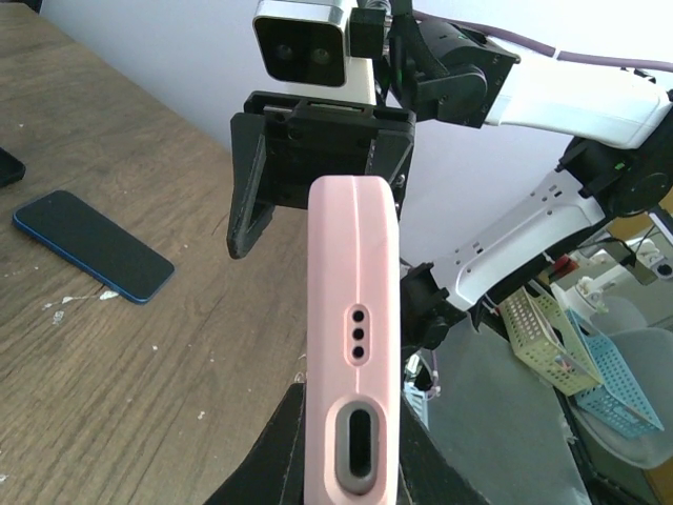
Prompt: How long is the phone seen at x=57, y=220, in centimeters? Tell me briefly.
Response: 15 centimetres or so.

